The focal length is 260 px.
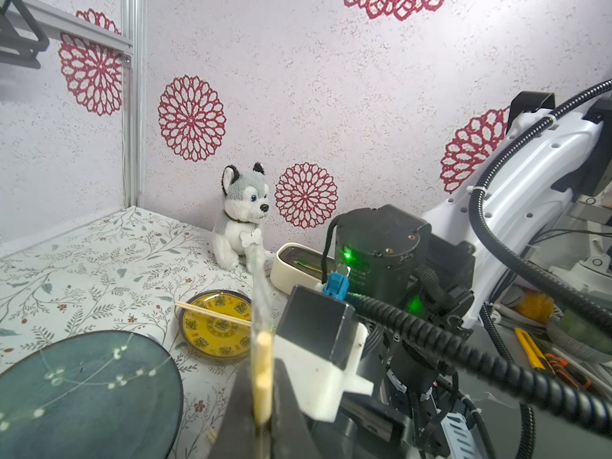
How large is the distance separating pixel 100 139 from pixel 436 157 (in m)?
0.843

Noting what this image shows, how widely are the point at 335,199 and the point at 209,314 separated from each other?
16.70 inches

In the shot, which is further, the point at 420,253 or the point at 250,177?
the point at 250,177

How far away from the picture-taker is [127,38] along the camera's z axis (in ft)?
1.968

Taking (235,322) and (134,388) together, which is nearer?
(134,388)

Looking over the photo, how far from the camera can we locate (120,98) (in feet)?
2.100

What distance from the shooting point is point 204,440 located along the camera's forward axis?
0.949 ft

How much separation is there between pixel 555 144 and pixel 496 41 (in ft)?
1.309

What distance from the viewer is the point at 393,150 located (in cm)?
64.9

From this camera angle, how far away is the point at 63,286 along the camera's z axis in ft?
1.322

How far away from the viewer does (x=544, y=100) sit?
12.69 inches

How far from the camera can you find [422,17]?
0.559 metres

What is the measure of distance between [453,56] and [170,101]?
2.253ft

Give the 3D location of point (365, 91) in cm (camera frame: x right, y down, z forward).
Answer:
(13.1, -29.6, 61.3)

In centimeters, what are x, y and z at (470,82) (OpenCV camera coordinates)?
(33.4, -28.7, 59.0)

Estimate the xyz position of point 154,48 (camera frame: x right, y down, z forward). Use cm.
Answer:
(-40.4, -45.5, 62.8)

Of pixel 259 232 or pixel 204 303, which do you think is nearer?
pixel 204 303

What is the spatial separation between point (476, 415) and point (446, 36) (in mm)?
647

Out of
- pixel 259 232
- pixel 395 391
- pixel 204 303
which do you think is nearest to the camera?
pixel 395 391

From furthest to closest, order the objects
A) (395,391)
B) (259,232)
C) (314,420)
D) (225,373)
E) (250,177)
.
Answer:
(259,232)
(250,177)
(395,391)
(225,373)
(314,420)

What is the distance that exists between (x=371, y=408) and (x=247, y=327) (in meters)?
0.333

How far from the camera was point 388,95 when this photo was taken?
24.07 inches

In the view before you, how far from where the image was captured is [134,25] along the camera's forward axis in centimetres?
59.9
